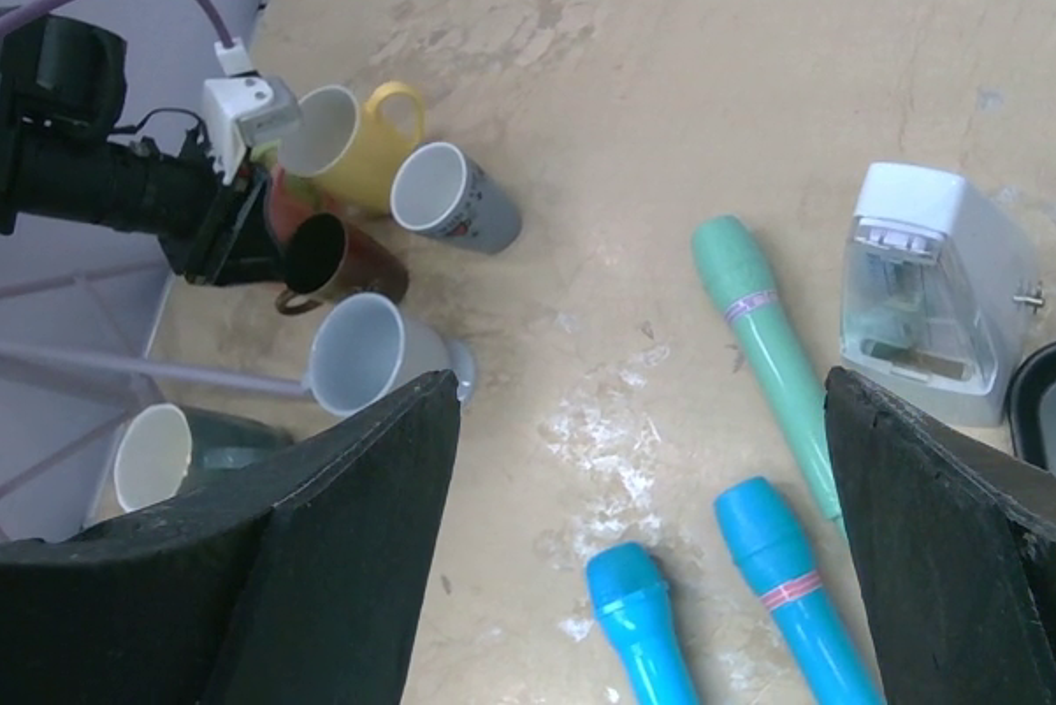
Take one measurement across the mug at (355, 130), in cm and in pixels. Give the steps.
Real size ≈ 8.9 cm
Endpoints: (329, 192), (374, 89)
Apparent size = √((374 - 329)² + (192 - 89)²) = 112 px
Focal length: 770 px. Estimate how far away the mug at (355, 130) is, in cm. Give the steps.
Distance from the camera = focal length · real size / apparent size = 770 · 8.9 / 112 = 61.2 cm
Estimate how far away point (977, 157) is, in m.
0.482
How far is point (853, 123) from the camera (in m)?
0.524
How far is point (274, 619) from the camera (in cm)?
7.8
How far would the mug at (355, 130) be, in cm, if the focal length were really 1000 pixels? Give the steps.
Distance from the camera = focal length · real size / apparent size = 1000 · 8.9 / 112 = 79.5 cm
